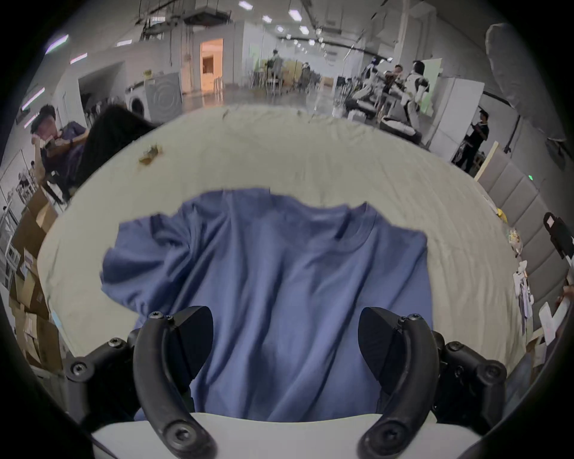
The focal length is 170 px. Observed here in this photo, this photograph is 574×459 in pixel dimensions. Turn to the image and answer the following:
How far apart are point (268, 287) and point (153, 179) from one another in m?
0.350

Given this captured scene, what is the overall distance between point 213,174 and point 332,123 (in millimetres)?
583

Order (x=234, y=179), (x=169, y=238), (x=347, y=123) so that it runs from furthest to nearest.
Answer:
(x=347, y=123)
(x=234, y=179)
(x=169, y=238)

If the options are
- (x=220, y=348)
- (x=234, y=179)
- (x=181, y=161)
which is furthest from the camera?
(x=181, y=161)

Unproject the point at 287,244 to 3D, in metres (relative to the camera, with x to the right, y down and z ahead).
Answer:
(0.000, 0.017, 0.207)

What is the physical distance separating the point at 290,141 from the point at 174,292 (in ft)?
1.453

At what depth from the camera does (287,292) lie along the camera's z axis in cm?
17.5

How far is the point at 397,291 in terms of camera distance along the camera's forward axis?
0.590 ft

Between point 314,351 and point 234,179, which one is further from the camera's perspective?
point 234,179

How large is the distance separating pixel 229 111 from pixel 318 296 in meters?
0.852

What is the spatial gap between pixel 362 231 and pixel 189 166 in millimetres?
371

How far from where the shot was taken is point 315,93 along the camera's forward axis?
448.1 cm

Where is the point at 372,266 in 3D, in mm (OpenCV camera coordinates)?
(111, 46, 200)

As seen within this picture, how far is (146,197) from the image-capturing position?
256 millimetres

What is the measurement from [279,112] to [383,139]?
0.488m

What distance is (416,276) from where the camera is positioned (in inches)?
7.73

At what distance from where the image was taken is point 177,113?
5.373 ft

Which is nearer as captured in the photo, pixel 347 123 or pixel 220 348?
pixel 220 348

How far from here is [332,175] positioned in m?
0.339

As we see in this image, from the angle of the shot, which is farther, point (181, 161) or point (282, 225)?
point (181, 161)

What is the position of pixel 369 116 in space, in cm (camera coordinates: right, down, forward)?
(176.4, -241.8, 282.5)

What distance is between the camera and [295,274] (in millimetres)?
187

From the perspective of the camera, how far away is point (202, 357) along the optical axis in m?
0.070
